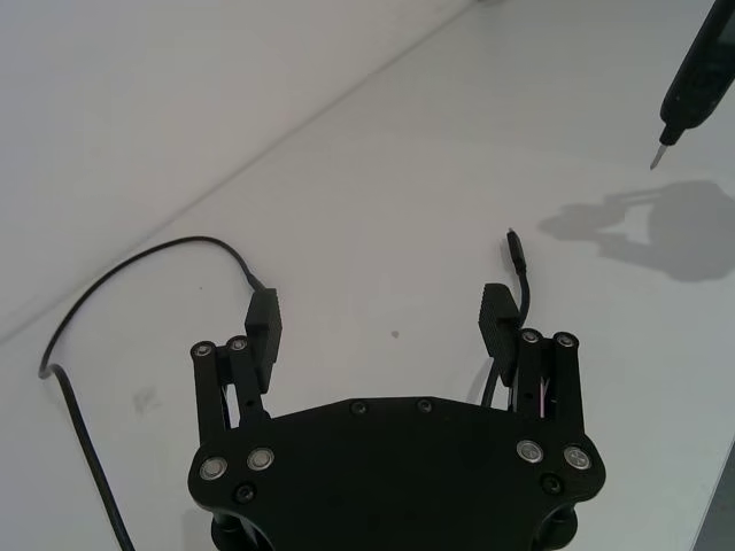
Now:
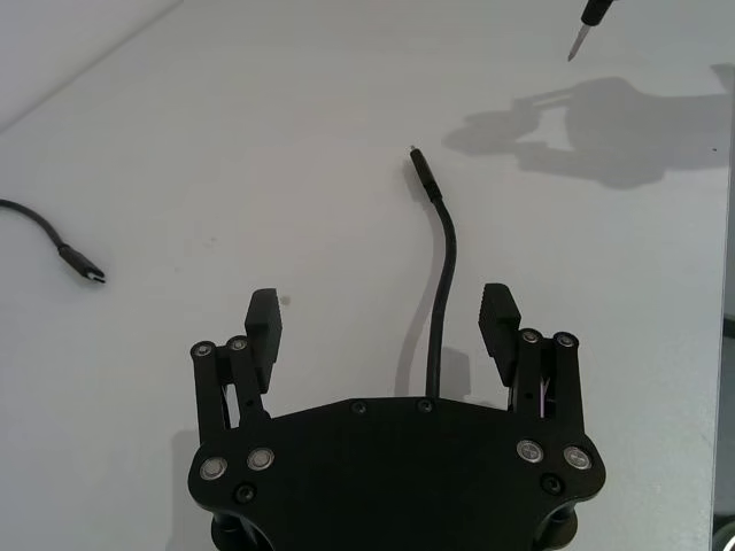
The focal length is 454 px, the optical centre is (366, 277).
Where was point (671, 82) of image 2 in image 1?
out of view
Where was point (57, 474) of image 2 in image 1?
hidden
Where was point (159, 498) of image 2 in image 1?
hidden
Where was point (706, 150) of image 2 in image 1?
out of view
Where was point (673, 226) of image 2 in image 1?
out of view
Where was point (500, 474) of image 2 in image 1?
on the gripper
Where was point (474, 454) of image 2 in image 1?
on the gripper
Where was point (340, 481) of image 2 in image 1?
on the gripper
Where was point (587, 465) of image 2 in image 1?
on the gripper
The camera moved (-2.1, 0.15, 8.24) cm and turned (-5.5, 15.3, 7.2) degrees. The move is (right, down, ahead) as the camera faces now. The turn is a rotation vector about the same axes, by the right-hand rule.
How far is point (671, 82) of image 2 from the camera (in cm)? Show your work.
Match in image 1: out of view, so can't triangulate
Estimated depth ≈ 29.8 cm
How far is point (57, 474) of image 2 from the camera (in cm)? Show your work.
Match in image 1: hidden, so can't triangulate
Estimated depth ≈ 21.5 cm
